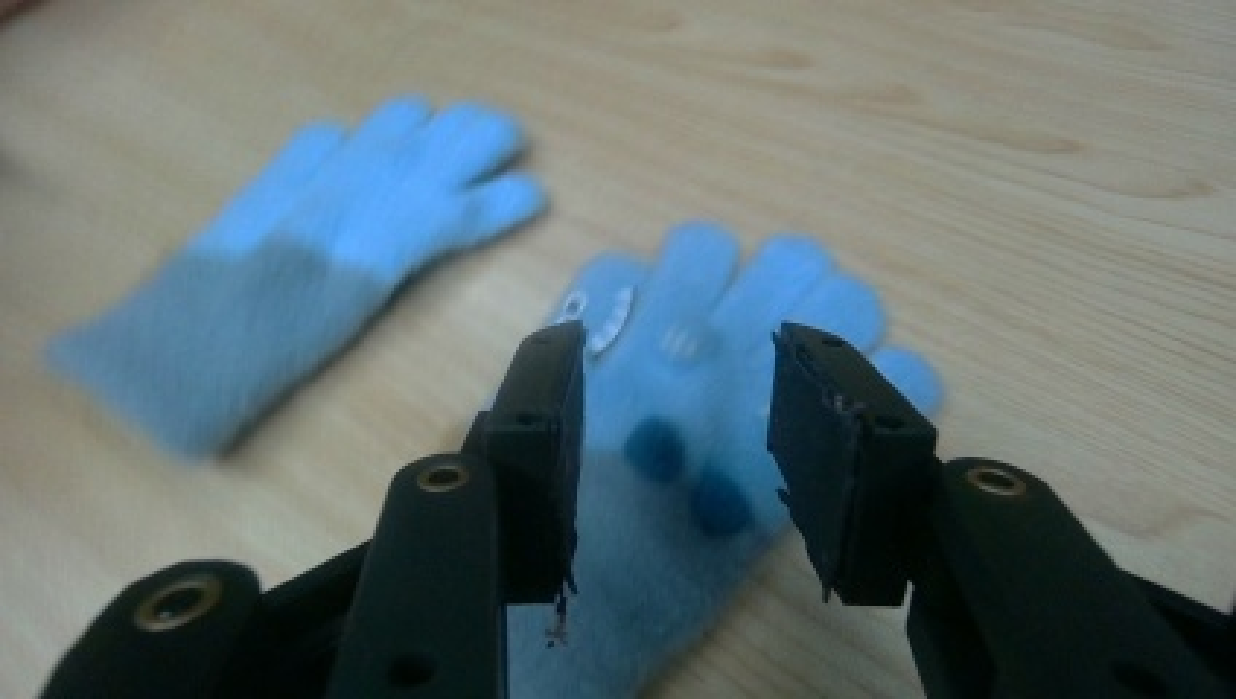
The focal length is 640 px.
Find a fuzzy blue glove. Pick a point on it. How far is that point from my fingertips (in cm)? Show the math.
Where the fingertips would meet: pixel (667, 385), depth: about 11.2 cm
Fuzzy blue glove: pixel (374, 196), depth: about 17.7 cm
Ahead = object depth - fingertip depth = 17.7 - 11.2 = 6.5 cm
Right of the fingertips: about -7.6 cm
Down from the fingertips: about -4.9 cm
Straight-line distance = sqrt(ahead^2 + right^2 + down^2) = sqrt(6.5^2 + (-7.6)^2 + (-4.9)^2) = 11.1 cm
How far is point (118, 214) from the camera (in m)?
0.202
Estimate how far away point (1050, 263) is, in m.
0.166
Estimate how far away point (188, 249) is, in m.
0.180
